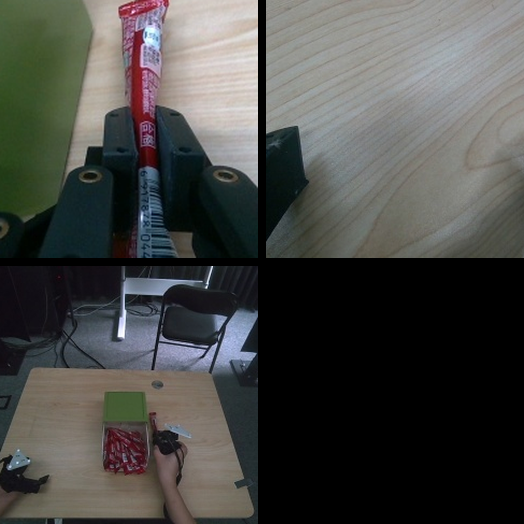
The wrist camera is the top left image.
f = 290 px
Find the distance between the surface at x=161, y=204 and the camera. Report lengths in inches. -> 3.3 inches or so.
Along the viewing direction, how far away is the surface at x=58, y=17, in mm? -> I'd say 132 millimeters.
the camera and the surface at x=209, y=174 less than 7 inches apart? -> Yes
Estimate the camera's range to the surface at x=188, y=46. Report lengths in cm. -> 15.9 centimeters, roughly.
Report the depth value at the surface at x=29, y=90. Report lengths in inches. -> Depth: 4.2 inches.
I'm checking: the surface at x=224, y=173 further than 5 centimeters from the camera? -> Yes
